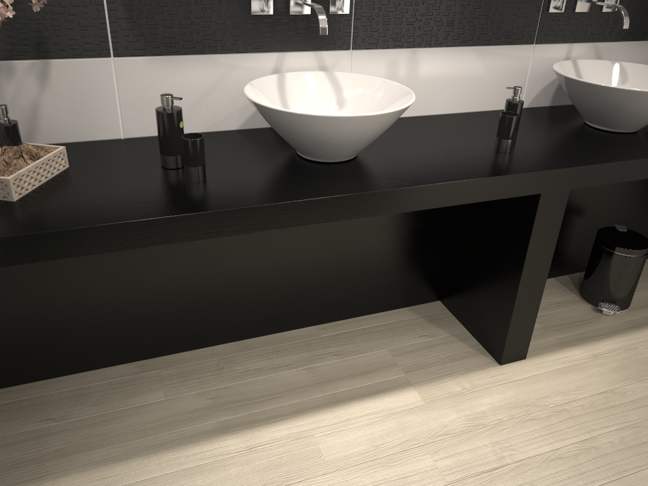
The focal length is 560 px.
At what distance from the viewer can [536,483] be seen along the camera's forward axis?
177 cm

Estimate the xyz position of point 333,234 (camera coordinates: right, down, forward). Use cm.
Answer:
(4, 4, 226)

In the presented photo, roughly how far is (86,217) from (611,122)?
1.95m

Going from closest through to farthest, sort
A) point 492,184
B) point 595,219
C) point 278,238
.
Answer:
1. point 492,184
2. point 278,238
3. point 595,219

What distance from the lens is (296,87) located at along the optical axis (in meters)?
2.04

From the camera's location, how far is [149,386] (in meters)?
2.08

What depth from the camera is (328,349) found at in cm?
230

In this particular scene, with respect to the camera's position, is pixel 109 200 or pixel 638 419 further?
pixel 638 419

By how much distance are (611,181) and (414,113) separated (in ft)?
2.63

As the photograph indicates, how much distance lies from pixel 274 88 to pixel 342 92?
25 centimetres

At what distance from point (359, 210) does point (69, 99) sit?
3.41ft

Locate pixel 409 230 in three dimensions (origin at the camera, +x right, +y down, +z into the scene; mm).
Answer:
(362, 26, 2389)

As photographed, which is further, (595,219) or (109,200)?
(595,219)

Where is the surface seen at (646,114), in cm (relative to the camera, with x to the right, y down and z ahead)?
(122, -42, 213)

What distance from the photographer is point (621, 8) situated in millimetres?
2219

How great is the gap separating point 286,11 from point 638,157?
1358mm

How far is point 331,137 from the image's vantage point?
66.4 inches

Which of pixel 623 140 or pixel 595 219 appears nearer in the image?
pixel 623 140

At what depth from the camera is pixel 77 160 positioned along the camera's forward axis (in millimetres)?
1783

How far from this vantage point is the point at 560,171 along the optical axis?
1.89m

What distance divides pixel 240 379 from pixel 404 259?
0.86m

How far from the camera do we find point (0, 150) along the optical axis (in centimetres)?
159

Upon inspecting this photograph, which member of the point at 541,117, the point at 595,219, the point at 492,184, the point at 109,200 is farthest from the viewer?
the point at 595,219
